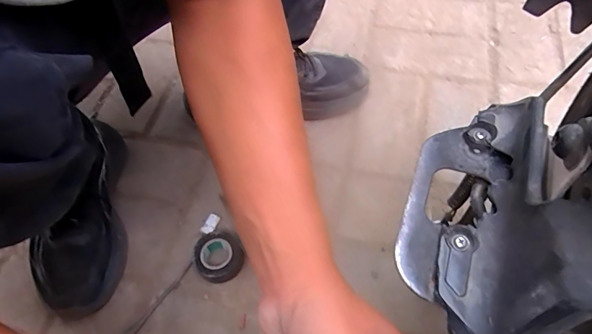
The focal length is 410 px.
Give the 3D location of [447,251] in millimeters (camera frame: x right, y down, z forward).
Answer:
(93, 51, 249)

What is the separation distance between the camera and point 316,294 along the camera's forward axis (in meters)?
0.232

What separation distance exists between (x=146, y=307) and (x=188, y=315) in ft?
0.172

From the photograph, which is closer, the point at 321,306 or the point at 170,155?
the point at 321,306

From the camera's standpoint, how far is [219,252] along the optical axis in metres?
0.511

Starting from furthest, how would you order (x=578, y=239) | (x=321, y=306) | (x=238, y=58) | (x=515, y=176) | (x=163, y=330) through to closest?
(x=163, y=330) > (x=238, y=58) > (x=515, y=176) > (x=321, y=306) > (x=578, y=239)

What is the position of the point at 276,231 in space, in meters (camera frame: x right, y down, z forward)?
(-0.012, 0.040, 0.255)

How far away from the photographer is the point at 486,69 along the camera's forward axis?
2.154 ft

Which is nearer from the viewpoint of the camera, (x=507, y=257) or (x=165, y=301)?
(x=507, y=257)

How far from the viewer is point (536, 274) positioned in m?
0.198

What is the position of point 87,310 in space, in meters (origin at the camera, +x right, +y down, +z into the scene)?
(-0.246, 0.170, 0.483)

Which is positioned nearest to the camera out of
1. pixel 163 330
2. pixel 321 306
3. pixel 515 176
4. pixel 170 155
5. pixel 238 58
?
pixel 321 306

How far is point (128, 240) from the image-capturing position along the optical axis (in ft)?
1.733

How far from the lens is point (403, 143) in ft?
1.948

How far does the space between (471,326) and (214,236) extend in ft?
1.128

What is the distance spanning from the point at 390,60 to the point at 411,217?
1.518 feet

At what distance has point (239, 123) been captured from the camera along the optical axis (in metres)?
0.274

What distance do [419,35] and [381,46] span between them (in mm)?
70

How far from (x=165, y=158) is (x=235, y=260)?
20.8cm

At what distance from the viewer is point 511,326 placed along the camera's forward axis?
20.0 cm

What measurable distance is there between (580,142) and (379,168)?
1.287 feet

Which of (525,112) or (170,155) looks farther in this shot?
(170,155)

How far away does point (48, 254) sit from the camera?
18.83 inches
